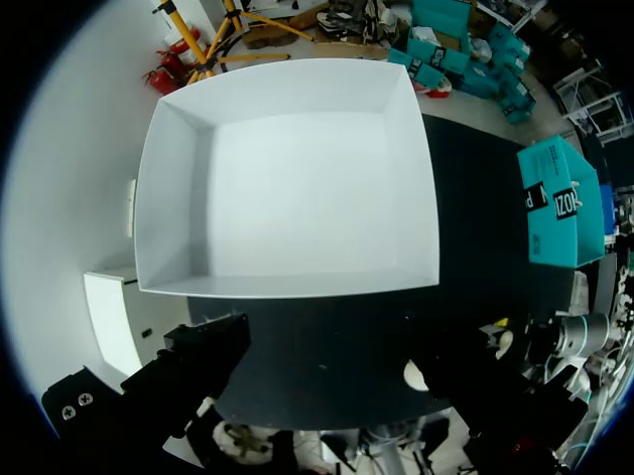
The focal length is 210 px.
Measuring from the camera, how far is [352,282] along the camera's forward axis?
26.5 cm

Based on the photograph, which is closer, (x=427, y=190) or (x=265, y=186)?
(x=427, y=190)

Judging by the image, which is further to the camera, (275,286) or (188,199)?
(188,199)

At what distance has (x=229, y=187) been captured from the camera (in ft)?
1.147

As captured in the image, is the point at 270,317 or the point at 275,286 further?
the point at 270,317

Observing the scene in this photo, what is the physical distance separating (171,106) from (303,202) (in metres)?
0.301

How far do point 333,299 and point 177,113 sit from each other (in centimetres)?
43.5

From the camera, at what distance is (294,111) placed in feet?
1.109

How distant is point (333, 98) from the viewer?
0.301 meters

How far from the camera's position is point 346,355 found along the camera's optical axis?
1.112 feet

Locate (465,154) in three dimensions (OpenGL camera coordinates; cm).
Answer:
(30.3, 17.5, -33.7)

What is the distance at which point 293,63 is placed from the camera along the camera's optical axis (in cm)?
21.5

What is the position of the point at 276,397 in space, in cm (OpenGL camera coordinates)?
(-8.6, -32.7, -34.2)

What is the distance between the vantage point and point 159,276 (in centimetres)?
26.5

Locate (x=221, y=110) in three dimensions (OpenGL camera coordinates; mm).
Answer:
(-173, 229, -304)

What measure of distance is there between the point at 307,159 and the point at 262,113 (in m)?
0.130

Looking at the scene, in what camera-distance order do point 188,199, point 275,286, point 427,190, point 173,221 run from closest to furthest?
point 427,190, point 275,286, point 173,221, point 188,199

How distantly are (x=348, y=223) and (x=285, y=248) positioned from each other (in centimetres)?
10.9

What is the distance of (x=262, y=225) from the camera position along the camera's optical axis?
0.347 metres

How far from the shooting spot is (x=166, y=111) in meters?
0.247

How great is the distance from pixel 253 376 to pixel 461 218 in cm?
50.9

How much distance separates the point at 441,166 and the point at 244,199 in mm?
368

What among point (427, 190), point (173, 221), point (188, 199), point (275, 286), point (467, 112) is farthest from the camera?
point (467, 112)
